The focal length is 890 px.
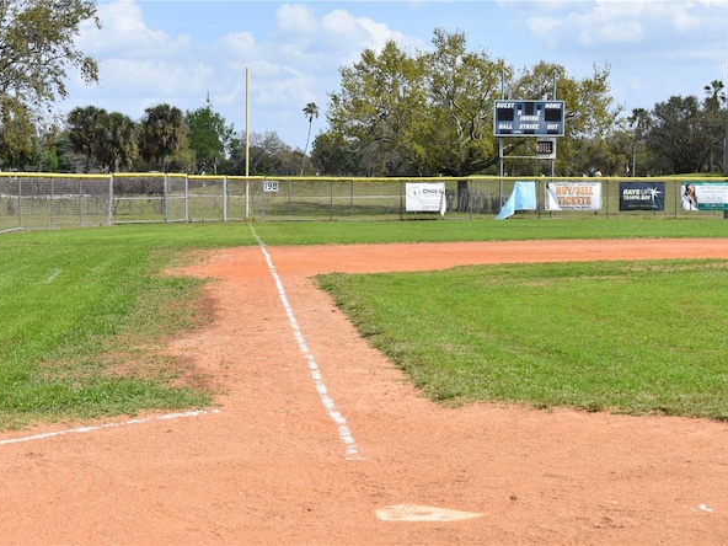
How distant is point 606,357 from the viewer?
998 centimetres

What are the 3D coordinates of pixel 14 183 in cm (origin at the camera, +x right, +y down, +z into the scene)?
(-1470, -375, 3742)

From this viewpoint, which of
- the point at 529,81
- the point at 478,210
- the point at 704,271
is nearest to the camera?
the point at 704,271

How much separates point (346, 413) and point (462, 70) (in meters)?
53.5

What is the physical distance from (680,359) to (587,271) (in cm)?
939

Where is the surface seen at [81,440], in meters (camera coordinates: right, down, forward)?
(-2.26, 1.35, 7.15)

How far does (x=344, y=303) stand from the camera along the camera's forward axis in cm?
1475

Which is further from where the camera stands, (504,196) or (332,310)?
(504,196)

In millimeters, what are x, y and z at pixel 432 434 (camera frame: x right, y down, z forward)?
(556, 1317, 7287)

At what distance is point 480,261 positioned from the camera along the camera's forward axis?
73.2 feet

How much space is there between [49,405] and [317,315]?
586 cm

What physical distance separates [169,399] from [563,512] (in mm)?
4370

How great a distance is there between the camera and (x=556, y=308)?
1381cm

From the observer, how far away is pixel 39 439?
719 centimetres

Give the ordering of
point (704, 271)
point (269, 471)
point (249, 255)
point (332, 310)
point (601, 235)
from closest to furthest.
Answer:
point (269, 471)
point (332, 310)
point (704, 271)
point (249, 255)
point (601, 235)

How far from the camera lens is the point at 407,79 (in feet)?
197

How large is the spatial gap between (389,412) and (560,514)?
109 inches

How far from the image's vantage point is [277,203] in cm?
5108

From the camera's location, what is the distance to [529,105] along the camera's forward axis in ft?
158

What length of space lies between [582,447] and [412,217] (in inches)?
1575

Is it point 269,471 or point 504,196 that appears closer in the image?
point 269,471

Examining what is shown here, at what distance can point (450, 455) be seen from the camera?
6.70m

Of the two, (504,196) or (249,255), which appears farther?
(504,196)
